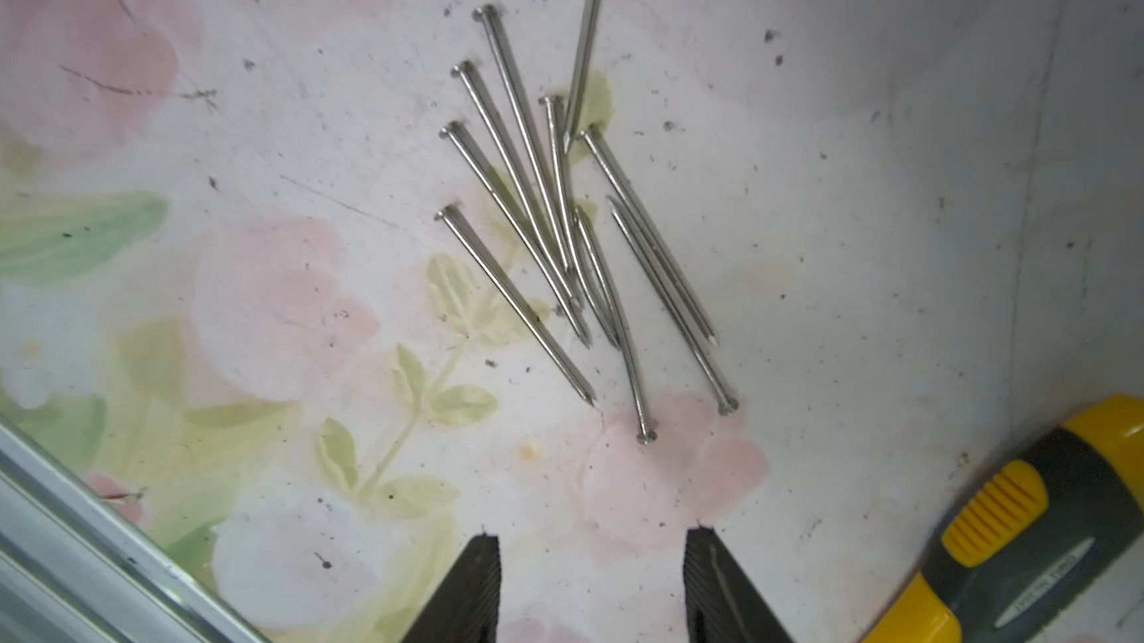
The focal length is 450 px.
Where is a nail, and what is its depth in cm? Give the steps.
Pixel: (450, 213)
Opposite edges: (443, 209), (594, 395)
Size in pixels = √((594 - 443)² + (395 - 209)²) = 240 px
True size ≈ 7.3 cm
Depth = focal length × true size / size in pixels = 450 × 7.3 / 240 = 13.7 cm
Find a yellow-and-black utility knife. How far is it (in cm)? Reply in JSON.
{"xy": [1046, 524], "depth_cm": 13.1}
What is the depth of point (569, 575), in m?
0.166
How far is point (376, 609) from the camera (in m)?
0.174
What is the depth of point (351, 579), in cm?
17.1
